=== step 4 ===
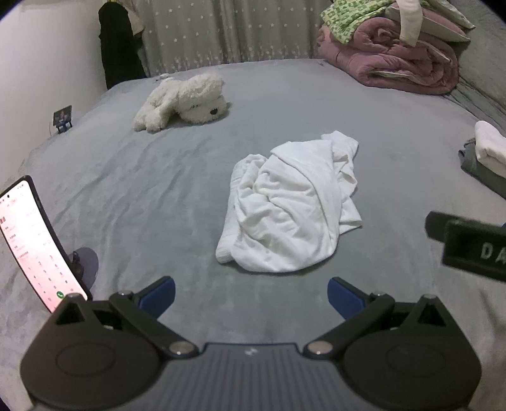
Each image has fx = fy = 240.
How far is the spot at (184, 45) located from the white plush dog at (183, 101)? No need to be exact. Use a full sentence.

The 3D distance between the spot at (184, 45) and the white plush dog at (183, 101) comes to 199 centimeters.

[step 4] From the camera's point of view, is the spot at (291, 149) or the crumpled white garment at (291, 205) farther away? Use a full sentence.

Of the two, the crumpled white garment at (291, 205) and the spot at (291, 149), the farther is the spot at (291, 149).

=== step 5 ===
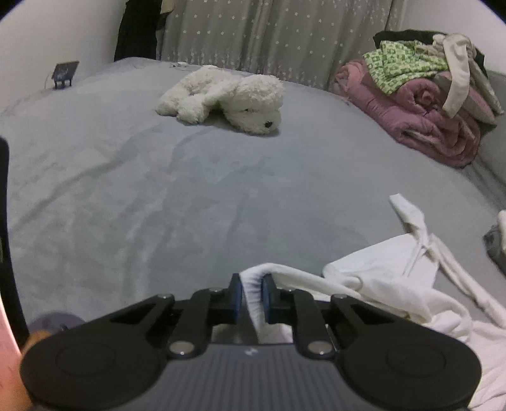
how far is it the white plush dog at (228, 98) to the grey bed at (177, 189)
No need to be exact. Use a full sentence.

From the white plush dog at (228, 98) to the grey bed at (177, 189) it is 23 centimeters.

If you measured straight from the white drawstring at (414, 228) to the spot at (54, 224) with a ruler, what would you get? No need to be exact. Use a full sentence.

The estimated distance from the spot at (54, 224) to the white drawstring at (414, 228) is 46 centimeters.

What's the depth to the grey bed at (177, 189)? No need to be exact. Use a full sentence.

The z-distance from the camera to the grey bed at (177, 189) is 26 centimeters.

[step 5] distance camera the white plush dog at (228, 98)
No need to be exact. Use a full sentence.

The z-distance from the camera to the white plush dog at (228, 98) is 39 centimeters.

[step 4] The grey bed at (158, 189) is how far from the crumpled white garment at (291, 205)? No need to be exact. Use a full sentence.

The distance from the crumpled white garment at (291, 205) to the grey bed at (158, 189) is 21 centimeters.

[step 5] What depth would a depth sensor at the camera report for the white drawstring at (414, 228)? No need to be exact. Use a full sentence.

By my estimate, the white drawstring at (414, 228) is 29 centimeters from the camera.

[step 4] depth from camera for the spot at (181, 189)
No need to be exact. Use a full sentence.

The range from the camera to the spot at (181, 189) is 34 centimeters.

